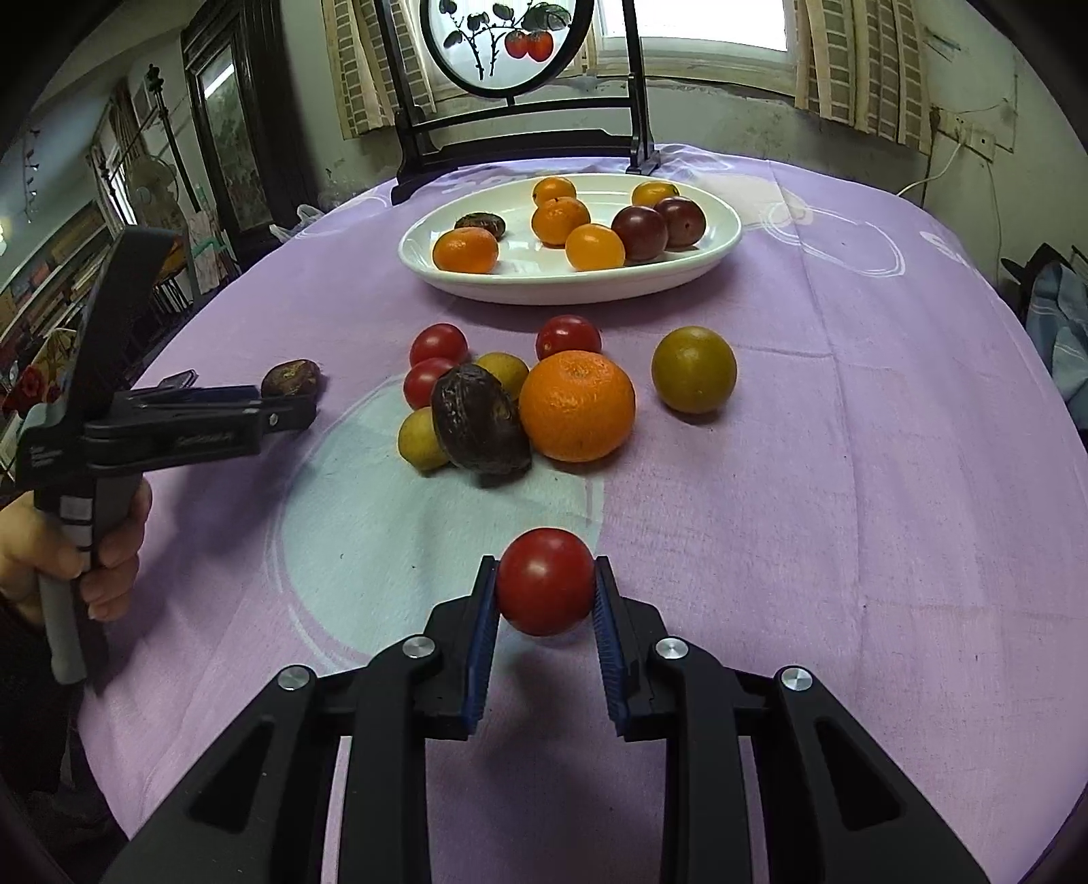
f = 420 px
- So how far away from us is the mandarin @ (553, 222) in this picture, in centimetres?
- 27.0 centimetres
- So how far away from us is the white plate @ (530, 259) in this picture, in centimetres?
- 28.3 centimetres
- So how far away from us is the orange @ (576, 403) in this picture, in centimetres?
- 14.8 centimetres
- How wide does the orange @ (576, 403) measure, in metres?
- 0.044 metres
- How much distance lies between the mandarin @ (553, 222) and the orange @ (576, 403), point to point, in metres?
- 0.196 metres
